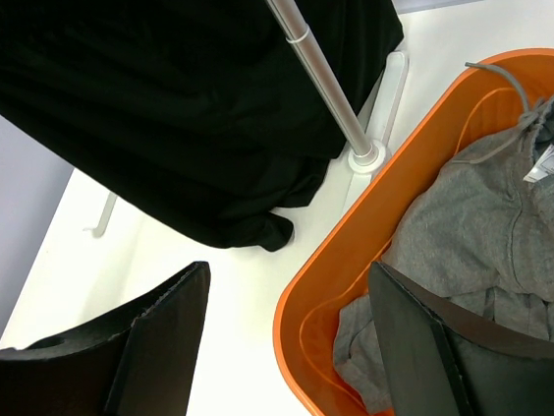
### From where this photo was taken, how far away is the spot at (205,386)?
Close to 53.7 cm.

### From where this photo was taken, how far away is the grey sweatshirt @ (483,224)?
Close to 37.0 cm.

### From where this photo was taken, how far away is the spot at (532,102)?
Close to 37.4 cm.

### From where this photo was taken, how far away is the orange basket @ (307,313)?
Close to 38.5 cm.

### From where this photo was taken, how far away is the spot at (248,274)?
Close to 57.8 cm.

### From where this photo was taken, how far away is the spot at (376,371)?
Close to 39.4 cm.

